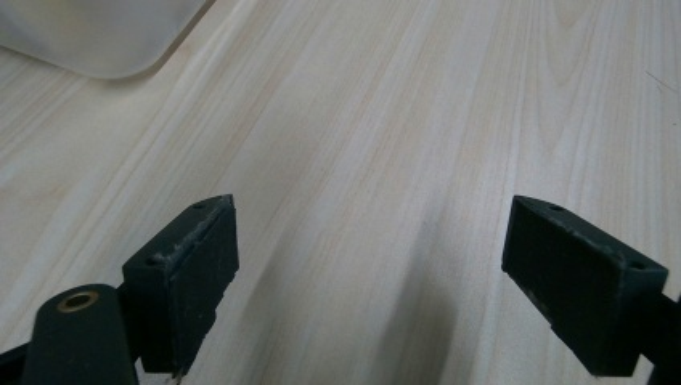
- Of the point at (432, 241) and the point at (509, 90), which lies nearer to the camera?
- the point at (432, 241)
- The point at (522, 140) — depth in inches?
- 5.9 inches
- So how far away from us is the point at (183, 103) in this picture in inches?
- 5.8 inches
